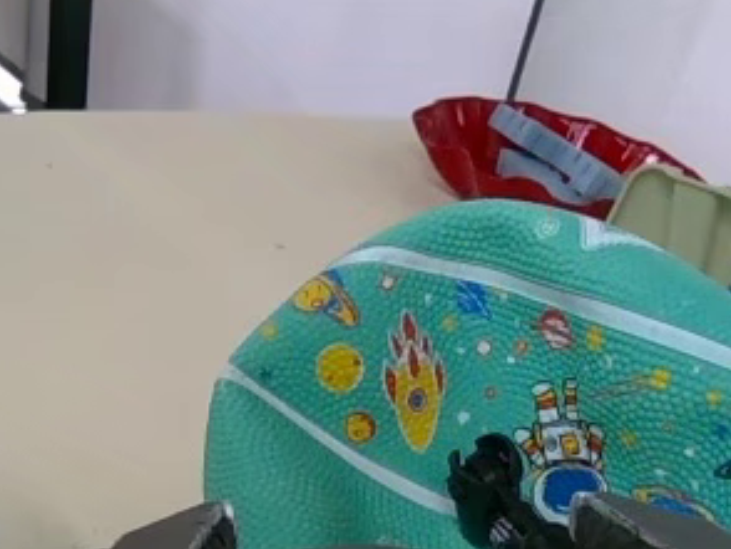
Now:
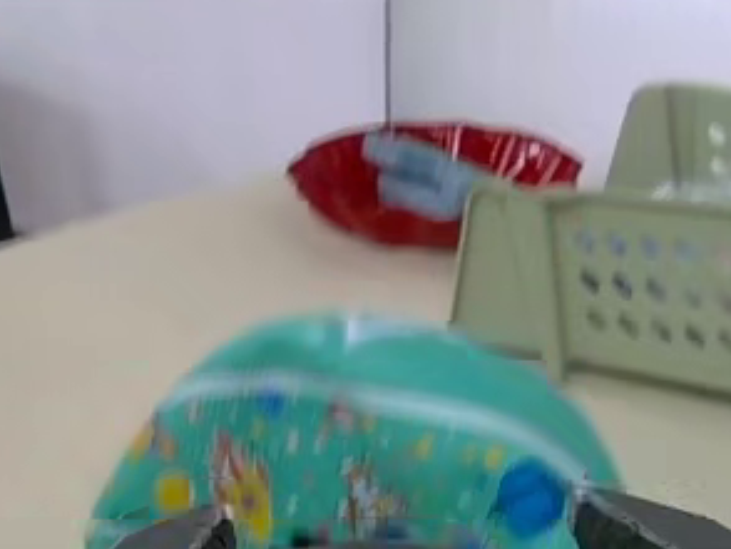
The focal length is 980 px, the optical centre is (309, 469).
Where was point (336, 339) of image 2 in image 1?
[572, 236]
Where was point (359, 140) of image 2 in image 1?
[490, 106]
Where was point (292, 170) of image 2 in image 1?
[417, 115]
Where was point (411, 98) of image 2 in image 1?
[539, 91]
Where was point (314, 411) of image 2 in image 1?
[522, 314]
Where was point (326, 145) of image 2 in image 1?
[456, 102]
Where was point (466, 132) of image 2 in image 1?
[596, 132]
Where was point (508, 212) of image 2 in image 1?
[674, 198]
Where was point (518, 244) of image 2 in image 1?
[671, 238]
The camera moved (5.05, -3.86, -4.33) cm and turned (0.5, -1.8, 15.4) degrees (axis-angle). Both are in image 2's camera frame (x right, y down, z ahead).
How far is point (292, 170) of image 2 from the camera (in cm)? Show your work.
Same point in image 1: (417, 115)
Lens distortion: small
With the camera's turn undone = (417, 115) rotated by (-0.5, 1.8, -15.4) degrees = (351, 104)
Disparity in y = 104 − 170 = -66 px
Pixels from centre = 104 − 469 = -365 px
Depth = (focal length × move down − pixels from centre × move ahead) / disparity = (980 × (-3.86) − (-365) × (-4.33)) / (-66) = (-3782.8 − 1580.45) / (-66) = -5363.25 / (-66) = 81.3 cm
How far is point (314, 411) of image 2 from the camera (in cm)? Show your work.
Same point in image 1: (522, 314)
Lens distortion: small
With the camera's turn undone = (522, 314) rotated by (-0.5, 1.8, -15.4) degrees = (506, 266)
Disparity in x = 506 − 314 = 192 px
Pixels from centre = 506 − 309 = 197 px
Depth = (focal length × move right − pixels from centre × move ahead) / disparity = (980 × 5.05 − 197 × (-4.33)) / 192 = (4949 − (-853.01)) / 192 = 5802.01 / 192 = 30.2 cm
